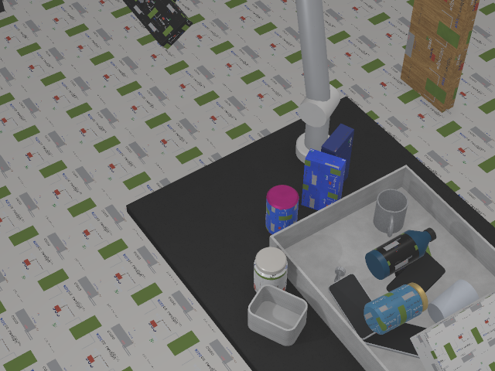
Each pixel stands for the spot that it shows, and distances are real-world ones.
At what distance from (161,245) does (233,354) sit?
2.128 feet

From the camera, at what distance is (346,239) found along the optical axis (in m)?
2.065

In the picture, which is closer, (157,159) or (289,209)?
(289,209)

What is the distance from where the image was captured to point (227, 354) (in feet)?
8.442

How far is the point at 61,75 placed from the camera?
338.0 centimetres

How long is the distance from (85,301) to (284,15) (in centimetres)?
155.4

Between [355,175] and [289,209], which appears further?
[355,175]

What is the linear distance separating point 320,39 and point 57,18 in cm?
192.8

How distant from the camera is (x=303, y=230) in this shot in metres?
2.039

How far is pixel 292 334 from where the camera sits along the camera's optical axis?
184.8 centimetres

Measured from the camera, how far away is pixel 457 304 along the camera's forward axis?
1.869 meters

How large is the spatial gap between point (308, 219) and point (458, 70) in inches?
53.22

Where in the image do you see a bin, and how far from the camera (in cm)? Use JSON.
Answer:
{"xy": [277, 314], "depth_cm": 192.5}

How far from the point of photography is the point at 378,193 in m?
2.130

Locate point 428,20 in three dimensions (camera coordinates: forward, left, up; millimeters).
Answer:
(3086, -633, 579)

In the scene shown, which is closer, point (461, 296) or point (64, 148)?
point (461, 296)

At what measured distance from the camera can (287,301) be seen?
6.275 feet

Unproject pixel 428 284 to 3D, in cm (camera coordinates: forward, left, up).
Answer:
(194.1, -39.8, -21.9)

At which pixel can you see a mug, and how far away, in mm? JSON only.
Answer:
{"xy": [390, 211], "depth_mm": 2022}
